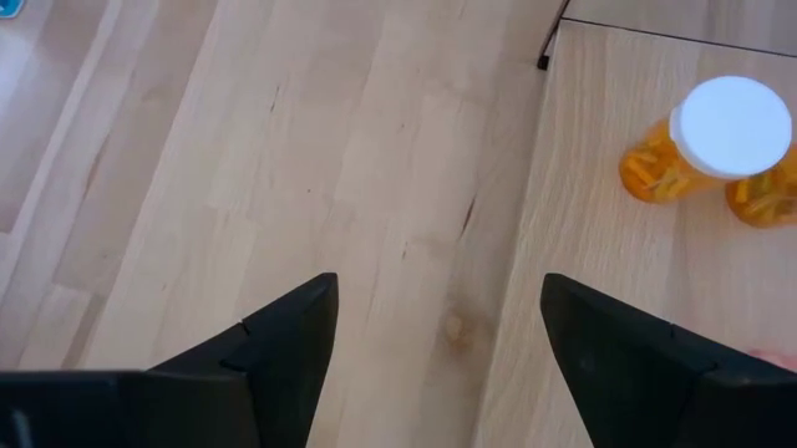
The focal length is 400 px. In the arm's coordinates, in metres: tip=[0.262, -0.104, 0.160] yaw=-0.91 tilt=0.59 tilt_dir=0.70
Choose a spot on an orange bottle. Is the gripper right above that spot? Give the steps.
Orange bottle: pixel (720, 138)
Spot straight below the gripper: (423, 316)
Error right in the picture ~ 0.125 m
Error up in the picture ~ 0.071 m
Picture right, in the arm's axes = (cos(yaw), sin(yaw)) = (cos(-0.91), sin(-0.91)) = (0.614, -0.790)
Picture up, in the arm's axes = (-sin(yaw), cos(yaw)) = (0.790, 0.614)
Move = error right * picture right + error up * picture up = 0.125 * (0.614, -0.790) + 0.071 * (0.790, 0.614) = (0.133, -0.055) m
New position = tip + move = (0.262, -0.104) + (0.133, -0.055) = (0.395, -0.159) m
Length of the move = sqrt(0.133**2 + (-0.055)**2) = 0.144 m
Lined up (within 0.02 m)? 0.144 >= 0.02, so no
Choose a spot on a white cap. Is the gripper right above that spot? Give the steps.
White cap: pixel (731, 117)
Spot straight below the gripper: (423, 316)
Error right in the picture ~ 0.131 m
Error up in the picture ~ 0.081 m
Picture right, in the arm's axes = (cos(yaw), sin(yaw)) = (cos(-0.91), sin(-0.91)) = (0.614, -0.790)
Picture up, in the arm's axes = (-sin(yaw), cos(yaw)) = (0.790, 0.614)
Move = error right * picture right + error up * picture up = 0.131 * (0.614, -0.790) + 0.081 * (0.790, 0.614) = (0.144, -0.054) m
New position = tip + move = (0.262, -0.104) + (0.144, -0.054) = (0.406, -0.158) m
Length of the move = sqrt(0.144**2 + (-0.054)**2) = 0.154 m
Lined up (within 0.02 m)? 0.154 >= 0.02, so no
